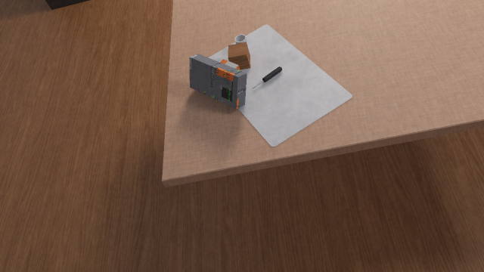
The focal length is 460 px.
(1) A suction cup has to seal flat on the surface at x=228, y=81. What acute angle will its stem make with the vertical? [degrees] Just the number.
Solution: 65
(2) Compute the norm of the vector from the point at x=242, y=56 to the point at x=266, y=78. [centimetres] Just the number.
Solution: 8.8
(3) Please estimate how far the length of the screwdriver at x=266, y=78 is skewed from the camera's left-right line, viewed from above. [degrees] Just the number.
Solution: 36
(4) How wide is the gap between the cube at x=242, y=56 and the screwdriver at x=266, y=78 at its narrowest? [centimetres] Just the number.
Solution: 6.2
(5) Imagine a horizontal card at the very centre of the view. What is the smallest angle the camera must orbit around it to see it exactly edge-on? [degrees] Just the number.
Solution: 49
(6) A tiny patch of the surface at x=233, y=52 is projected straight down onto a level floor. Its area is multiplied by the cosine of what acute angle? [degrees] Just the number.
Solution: 1
